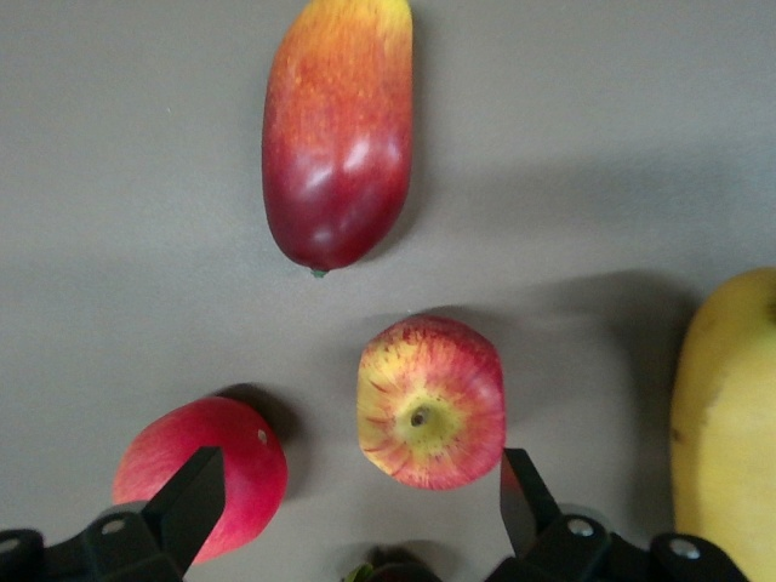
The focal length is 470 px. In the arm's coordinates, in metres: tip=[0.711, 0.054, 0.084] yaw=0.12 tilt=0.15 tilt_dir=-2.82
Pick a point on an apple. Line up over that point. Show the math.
Apple: at (429, 409)
Going straight down, the gripper lands at: (375, 443)
Error right in the image ≈ 0.022 m
Error up in the image ≈ 0.012 m
Image right, in the arm's axes = (cos(yaw), sin(yaw)) = (cos(0.12), sin(0.12)) = (0.993, 0.120)
Image up, in the arm's axes = (-sin(yaw), cos(yaw)) = (-0.120, 0.993)
Move = error right · image right + error up · image up = 0.022 · (0.993, 0.120) + 0.012 · (-0.120, 0.993) = (0.020, 0.015) m
New position = tip + move = (0.711, 0.054) + (0.020, 0.015) = (0.731, 0.069) m
Distance to move = √(0.020² + 0.015²) = 0.025 m
Lined up to begin with (within 0.02 m)? 0.025 ≥ 0.02, so no
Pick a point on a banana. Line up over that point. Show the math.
Banana: at (723, 400)
Going straight down, the gripper lands at: (375, 443)
Error right in the image ≈ 0.140 m
Error up in the image ≈ 0.013 m
Image right, in the arm's axes = (cos(yaw), sin(yaw)) = (cos(0.12), sin(0.12)) = (0.993, 0.120)
Image up, in the arm's axes = (-sin(yaw), cos(yaw)) = (-0.120, 0.993)
Move = error right · image right + error up · image up = 0.140 · (0.993, 0.120) + 0.013 · (-0.120, 0.993) = (0.137, 0.030) m
New position = tip + move = (0.711, 0.054) + (0.137, 0.030) = (0.848, 0.084) m
Distance to move = √(0.137² + 0.030²) = 0.140 m
Lined up to begin with (within 0.02 m)? 0.140 ≥ 0.02, so no
